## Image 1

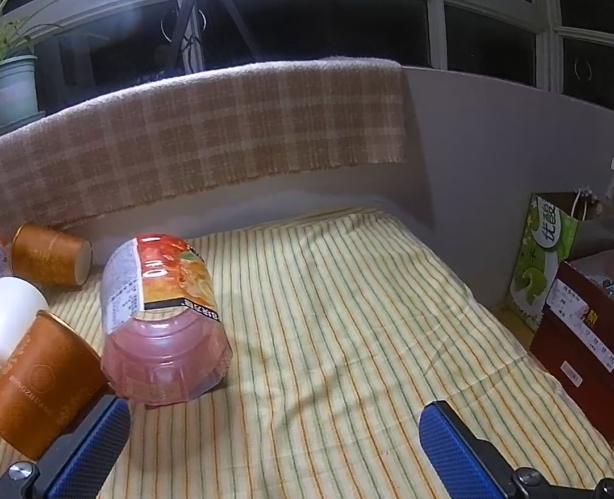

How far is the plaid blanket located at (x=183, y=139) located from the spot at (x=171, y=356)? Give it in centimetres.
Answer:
Straight line: 25.4cm.
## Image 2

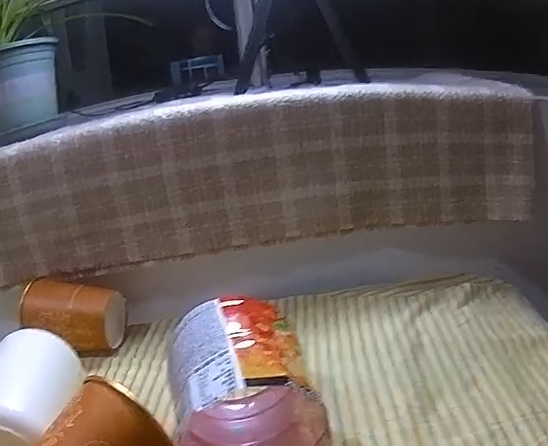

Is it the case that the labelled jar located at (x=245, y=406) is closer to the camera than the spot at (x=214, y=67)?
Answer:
yes
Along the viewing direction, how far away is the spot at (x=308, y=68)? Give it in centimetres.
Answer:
It's 116.7cm away.
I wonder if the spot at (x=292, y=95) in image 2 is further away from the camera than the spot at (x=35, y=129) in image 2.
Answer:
no
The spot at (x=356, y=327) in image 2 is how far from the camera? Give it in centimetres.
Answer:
Roughly 39.3cm from the viewpoint.
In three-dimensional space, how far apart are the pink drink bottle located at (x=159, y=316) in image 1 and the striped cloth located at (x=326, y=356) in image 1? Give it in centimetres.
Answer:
Around 11.8cm, point to point.
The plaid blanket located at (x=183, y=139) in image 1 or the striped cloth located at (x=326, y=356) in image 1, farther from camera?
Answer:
Looks like the plaid blanket.
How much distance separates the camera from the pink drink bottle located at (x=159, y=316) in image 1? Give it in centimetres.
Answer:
The camera is 16.9cm from the pink drink bottle located at (x=159, y=316) in image 1.
